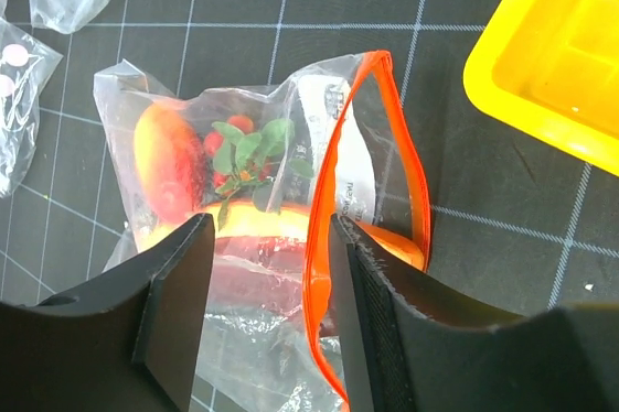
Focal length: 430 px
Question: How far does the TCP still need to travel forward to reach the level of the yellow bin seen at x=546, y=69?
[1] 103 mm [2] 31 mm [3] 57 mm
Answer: [1]

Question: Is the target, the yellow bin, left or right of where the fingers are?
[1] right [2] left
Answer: [1]

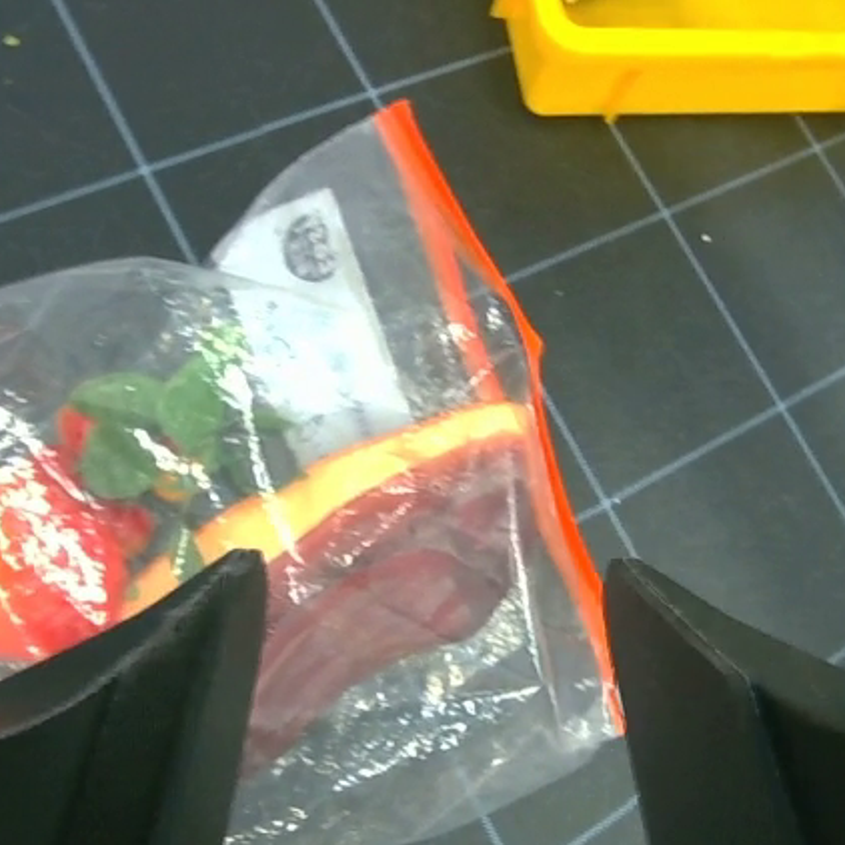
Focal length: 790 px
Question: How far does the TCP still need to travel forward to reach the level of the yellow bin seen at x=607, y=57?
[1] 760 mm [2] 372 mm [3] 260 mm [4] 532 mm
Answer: [3]

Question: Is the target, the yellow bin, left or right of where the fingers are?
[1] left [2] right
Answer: [2]

